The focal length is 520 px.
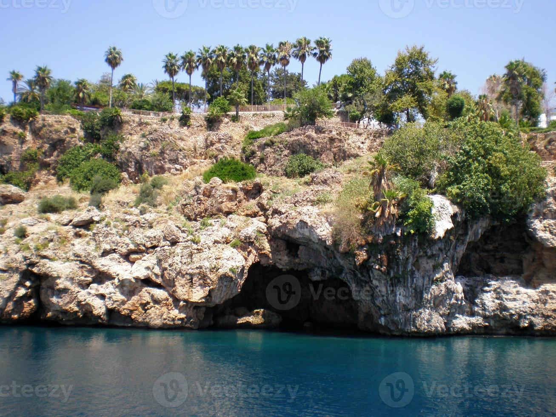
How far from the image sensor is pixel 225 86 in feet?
228

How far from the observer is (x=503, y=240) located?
3766 cm

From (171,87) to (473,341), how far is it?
194 ft

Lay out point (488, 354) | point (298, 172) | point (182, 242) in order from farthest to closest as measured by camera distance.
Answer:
point (298, 172) > point (182, 242) > point (488, 354)

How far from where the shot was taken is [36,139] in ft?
173

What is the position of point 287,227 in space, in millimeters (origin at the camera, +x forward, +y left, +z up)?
(35812, -679, -1313)

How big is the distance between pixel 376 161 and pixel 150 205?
18252 mm

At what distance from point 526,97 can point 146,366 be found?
44.1m

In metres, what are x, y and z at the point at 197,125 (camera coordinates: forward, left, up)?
(52.19, 8.13, 8.36)

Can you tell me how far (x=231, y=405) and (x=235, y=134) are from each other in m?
32.5

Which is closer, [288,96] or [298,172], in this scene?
[298,172]

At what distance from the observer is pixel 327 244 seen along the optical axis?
3438 centimetres

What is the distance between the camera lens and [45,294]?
120ft

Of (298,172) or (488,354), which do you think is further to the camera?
(298,172)

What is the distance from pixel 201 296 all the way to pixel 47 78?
35.4 meters

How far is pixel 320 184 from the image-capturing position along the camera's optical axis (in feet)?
129

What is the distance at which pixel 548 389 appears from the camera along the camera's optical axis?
24531mm

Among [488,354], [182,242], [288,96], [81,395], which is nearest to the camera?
[81,395]

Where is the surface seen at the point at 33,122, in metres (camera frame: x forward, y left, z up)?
(52.84, 24.99, 8.82)

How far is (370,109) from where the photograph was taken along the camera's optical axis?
52.1 metres

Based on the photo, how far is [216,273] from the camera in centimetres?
3516

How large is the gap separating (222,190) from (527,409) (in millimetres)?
25049

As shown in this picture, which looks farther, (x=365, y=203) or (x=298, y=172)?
(x=298, y=172)
